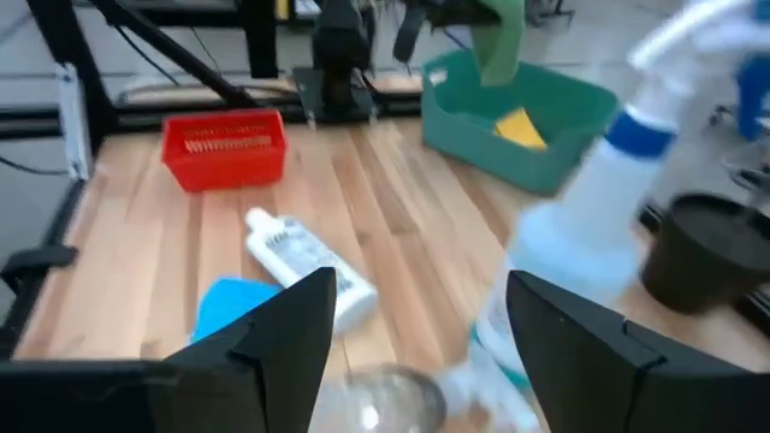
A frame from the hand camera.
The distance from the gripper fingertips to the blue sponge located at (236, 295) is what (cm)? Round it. 32
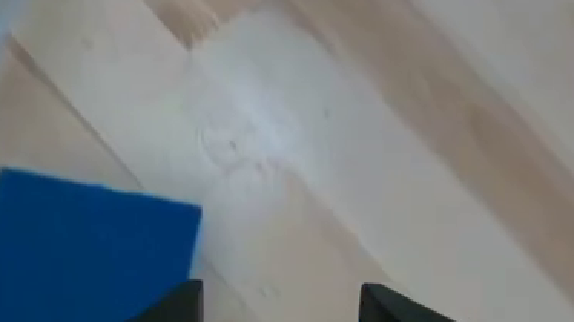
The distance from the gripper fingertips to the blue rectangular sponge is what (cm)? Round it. 7
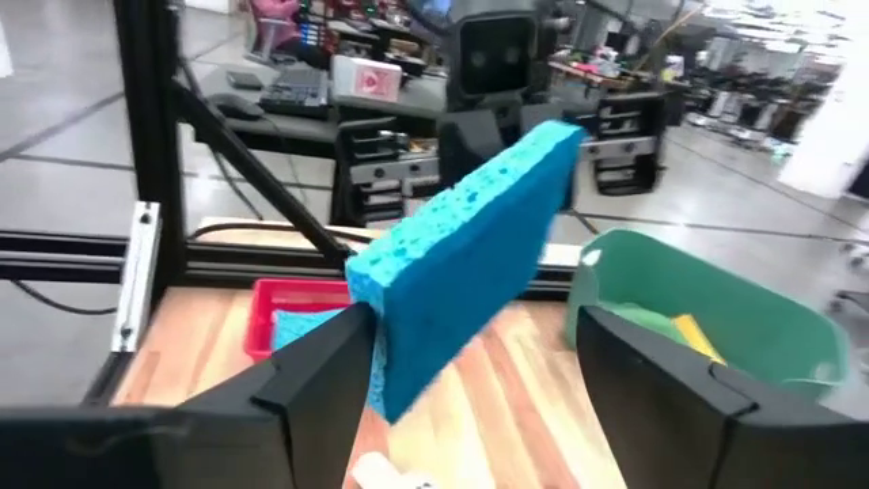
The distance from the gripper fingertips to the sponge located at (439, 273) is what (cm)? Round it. 2
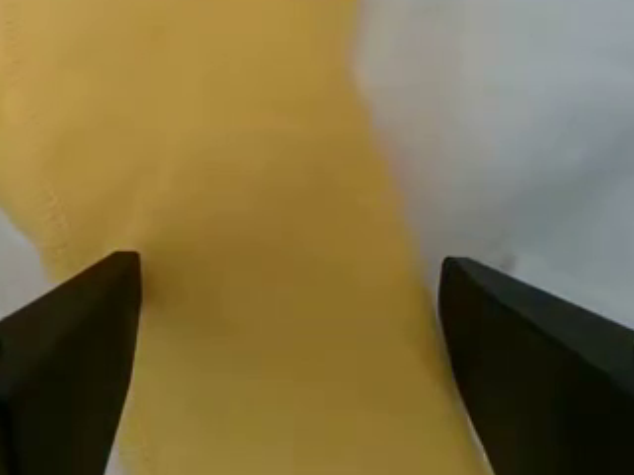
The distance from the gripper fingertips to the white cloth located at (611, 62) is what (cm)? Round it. 7
